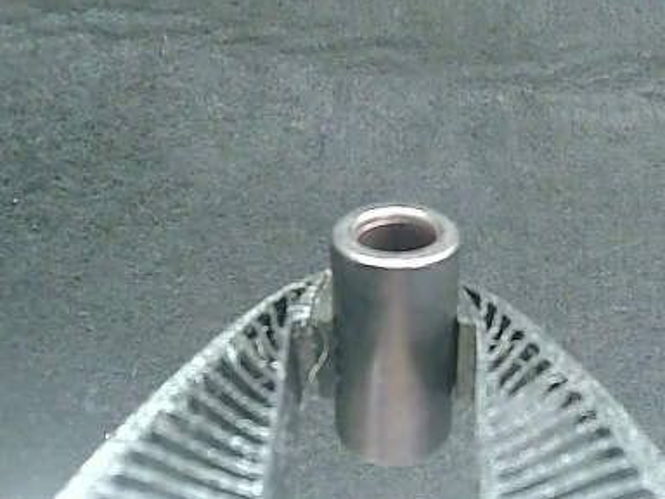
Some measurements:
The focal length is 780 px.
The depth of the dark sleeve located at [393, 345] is 4.6 in.
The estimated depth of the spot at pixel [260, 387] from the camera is 4.2 in.
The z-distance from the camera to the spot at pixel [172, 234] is 9.1 in.
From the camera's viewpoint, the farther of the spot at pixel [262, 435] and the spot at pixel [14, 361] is the spot at pixel [14, 361].
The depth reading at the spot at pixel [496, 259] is 9.5 in.
